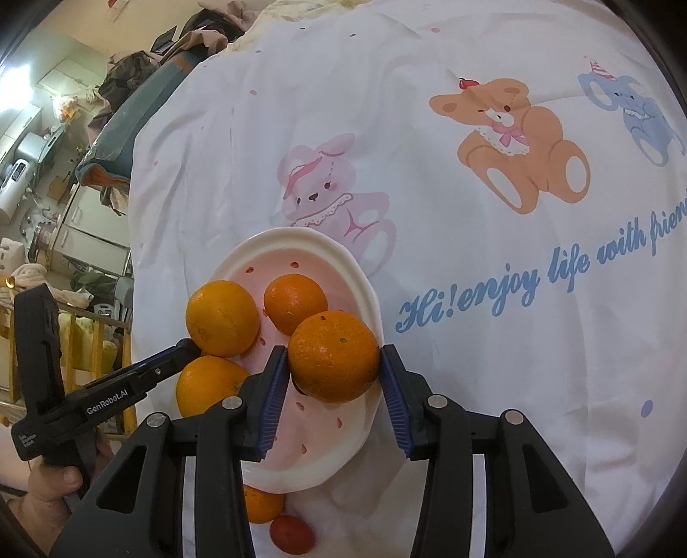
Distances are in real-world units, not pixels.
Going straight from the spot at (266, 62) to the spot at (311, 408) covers 46.8 cm.
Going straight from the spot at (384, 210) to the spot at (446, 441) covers 14.9 cm.
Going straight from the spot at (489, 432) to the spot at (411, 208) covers 13.8 cm.
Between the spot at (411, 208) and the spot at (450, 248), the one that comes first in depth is the spot at (450, 248).
